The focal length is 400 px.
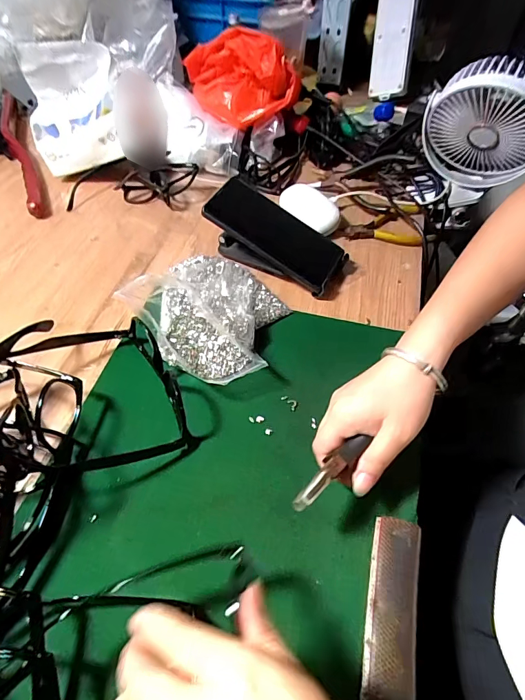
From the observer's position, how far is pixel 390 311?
1.494 feet

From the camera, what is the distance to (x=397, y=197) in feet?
1.897

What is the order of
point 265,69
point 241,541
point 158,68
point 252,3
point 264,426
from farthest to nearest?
point 252,3 > point 158,68 > point 265,69 > point 264,426 > point 241,541

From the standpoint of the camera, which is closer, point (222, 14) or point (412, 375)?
point (412, 375)

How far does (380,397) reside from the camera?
289 millimetres

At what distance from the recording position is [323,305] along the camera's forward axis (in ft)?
1.511

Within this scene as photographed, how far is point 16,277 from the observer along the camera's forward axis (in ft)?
1.613

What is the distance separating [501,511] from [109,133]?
0.642 m

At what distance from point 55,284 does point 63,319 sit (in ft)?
0.206

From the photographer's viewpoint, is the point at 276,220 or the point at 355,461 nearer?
the point at 355,461

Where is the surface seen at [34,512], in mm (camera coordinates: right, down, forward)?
(-187, 133, 326)

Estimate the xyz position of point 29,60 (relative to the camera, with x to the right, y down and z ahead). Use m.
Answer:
(-0.295, -0.366, 0.504)

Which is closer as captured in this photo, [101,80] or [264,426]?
[264,426]

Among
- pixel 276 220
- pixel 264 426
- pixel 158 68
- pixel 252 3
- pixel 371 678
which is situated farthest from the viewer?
pixel 252 3

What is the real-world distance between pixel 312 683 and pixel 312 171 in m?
0.626

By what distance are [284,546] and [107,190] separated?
552mm

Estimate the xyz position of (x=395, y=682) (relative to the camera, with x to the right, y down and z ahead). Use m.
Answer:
(0.086, 0.216, 0.258)

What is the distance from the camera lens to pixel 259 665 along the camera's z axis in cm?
17.9

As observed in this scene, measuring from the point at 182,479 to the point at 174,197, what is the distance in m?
0.429

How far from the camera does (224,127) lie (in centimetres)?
62.2

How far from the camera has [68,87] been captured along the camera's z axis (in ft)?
1.789

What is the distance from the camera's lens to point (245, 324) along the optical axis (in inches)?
16.22

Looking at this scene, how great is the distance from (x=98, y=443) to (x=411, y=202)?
20.24 inches
